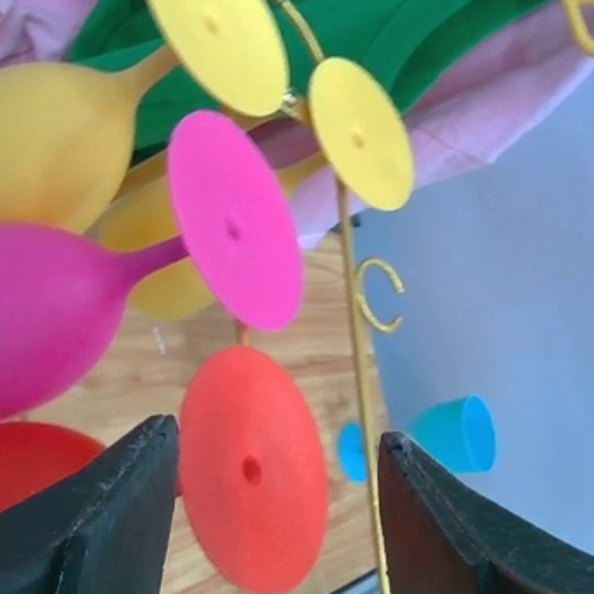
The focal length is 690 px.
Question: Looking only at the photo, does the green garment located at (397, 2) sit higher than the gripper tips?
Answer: yes

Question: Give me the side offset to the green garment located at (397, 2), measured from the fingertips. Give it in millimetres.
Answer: 62 mm right

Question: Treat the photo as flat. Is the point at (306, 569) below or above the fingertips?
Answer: below

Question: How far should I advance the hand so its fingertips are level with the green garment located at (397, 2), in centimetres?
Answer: 32.4 cm

